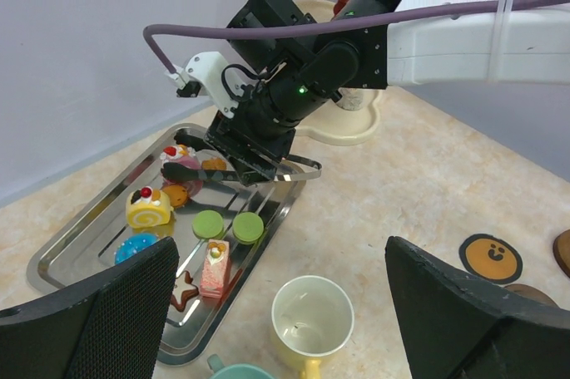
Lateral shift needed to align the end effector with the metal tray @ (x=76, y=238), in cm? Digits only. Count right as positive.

-28.3

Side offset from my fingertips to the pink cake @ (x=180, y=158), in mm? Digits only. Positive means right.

-150

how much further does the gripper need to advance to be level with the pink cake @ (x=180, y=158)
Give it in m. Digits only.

0.310

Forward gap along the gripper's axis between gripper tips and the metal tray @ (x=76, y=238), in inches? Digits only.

7.7

